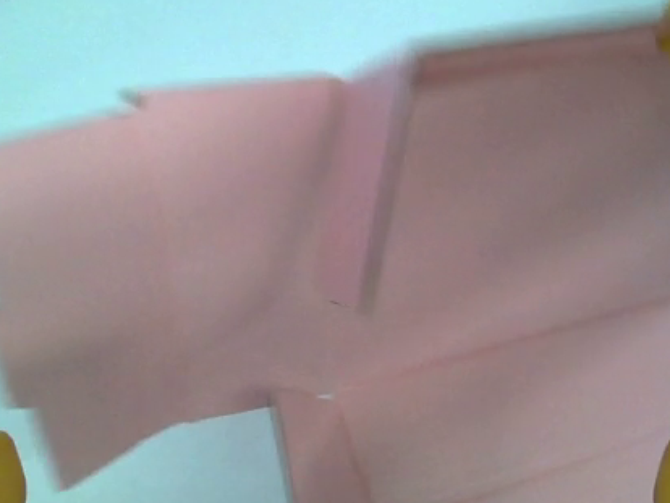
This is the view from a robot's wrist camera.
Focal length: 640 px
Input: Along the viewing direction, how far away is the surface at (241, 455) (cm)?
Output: 26.0 cm.
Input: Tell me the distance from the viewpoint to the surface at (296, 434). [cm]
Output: 26.0 cm.
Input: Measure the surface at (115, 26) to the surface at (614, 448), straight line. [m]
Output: 0.392 m.
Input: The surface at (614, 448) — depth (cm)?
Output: 24.4 cm.
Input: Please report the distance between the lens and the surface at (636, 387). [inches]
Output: 10.1 in.
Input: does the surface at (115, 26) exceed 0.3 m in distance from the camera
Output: Yes.
